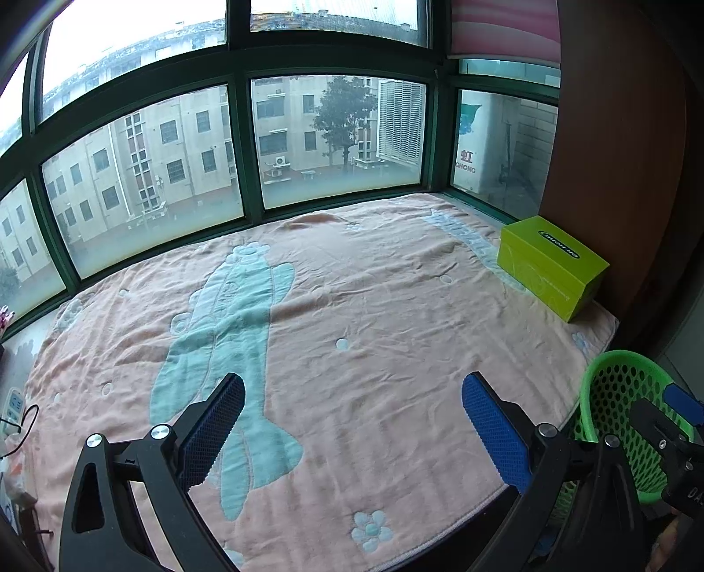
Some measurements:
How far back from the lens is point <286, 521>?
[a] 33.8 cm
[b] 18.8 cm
[b]
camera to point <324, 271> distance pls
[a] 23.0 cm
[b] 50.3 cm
[b]
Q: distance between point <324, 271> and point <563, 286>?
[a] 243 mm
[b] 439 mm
[b]
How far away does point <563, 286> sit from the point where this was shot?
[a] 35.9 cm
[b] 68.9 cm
[a]
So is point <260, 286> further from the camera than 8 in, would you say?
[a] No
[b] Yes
[b]
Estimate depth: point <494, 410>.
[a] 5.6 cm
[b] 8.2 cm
[b]
